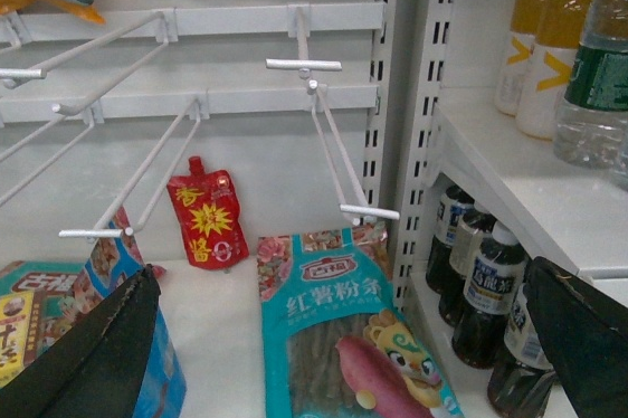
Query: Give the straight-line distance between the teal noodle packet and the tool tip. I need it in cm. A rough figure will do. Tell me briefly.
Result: Something like 42cm.
